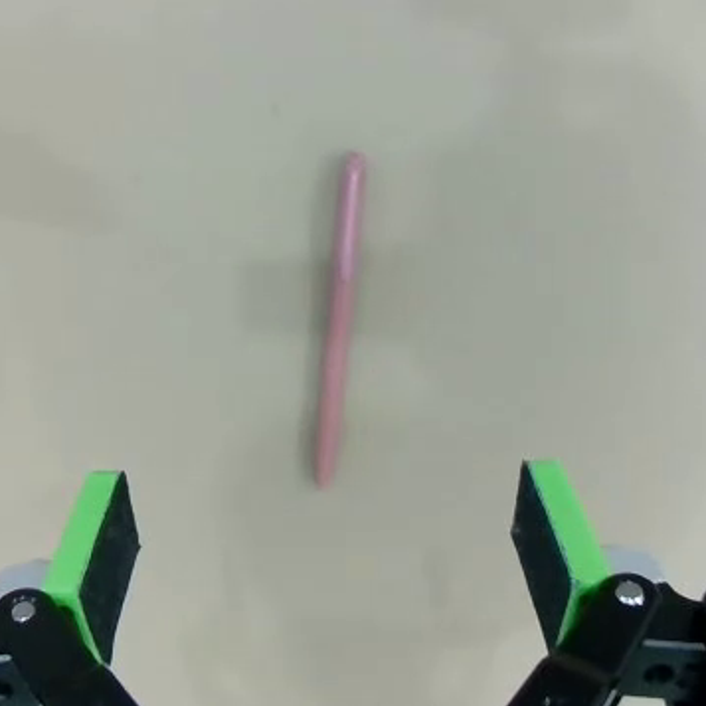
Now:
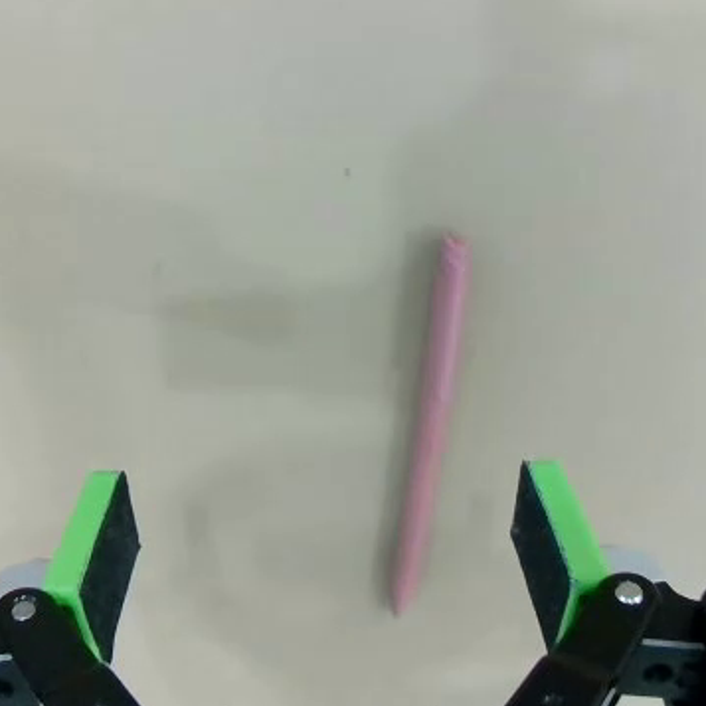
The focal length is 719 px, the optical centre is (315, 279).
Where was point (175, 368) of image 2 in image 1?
[144, 262]
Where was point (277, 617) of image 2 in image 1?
[222, 495]
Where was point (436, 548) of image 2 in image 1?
[351, 425]
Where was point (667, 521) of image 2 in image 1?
[549, 410]
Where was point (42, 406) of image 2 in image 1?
[40, 297]
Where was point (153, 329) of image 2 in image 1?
[129, 229]
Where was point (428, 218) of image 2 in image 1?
[332, 143]
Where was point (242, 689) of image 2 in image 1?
[192, 575]
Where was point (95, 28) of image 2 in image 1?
[99, 7]
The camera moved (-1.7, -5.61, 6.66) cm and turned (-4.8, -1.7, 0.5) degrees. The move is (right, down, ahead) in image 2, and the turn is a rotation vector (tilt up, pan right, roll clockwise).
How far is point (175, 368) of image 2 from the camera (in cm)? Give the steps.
Same point in image 1: (144, 262)
Lens distortion: small
Corrected for the turn = (144, 262) rotated by (4.8, 1.7, -0.5) degrees = (165, 203)
Disparity in y = 203 - 368 = -165 px
Pixels from centre = 203 - 279 = -76 px
Depth = (focal length * move down - pixels from centre * move ahead) / disparity = (719 * (-5.61) - (-76) * 6.66) / (-165) = (-4033.59 - (-506.16)) / (-165) = -3527.43 / (-165) = 21.4 cm
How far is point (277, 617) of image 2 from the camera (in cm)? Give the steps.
Same point in image 1: (222, 495)
Lens distortion: too large to triangulate
Depth by eye ~ 24.7 cm
